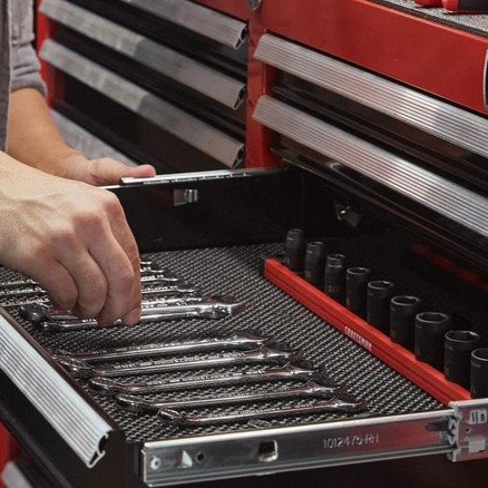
The silver drawer edge near x=295, y=448 vs point x=110, y=284, which is nearer the lens?
the silver drawer edge near x=295, y=448
Measure the silver drawer edge near x=295, y=448 to point x=480, y=36, straight line. Measure in m.
0.49 meters
what is distance of point x=206, y=363 to the camera
Measure in m.
1.91 meters
Please report the distance between the lens and point x=152, y=193. Measure in m.
2.23 meters
Tell me how far into the scene point x=480, y=36 sits, measured from the camera. Measure in m.
1.86 meters
